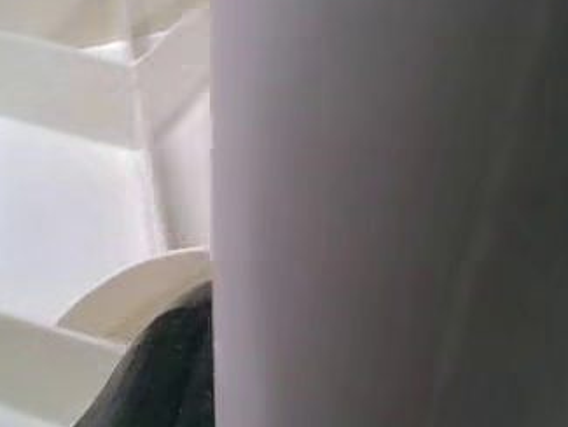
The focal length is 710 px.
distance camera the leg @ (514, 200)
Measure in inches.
1.9 in
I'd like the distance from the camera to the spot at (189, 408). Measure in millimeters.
62 mm
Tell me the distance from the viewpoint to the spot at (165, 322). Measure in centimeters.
7.2 cm
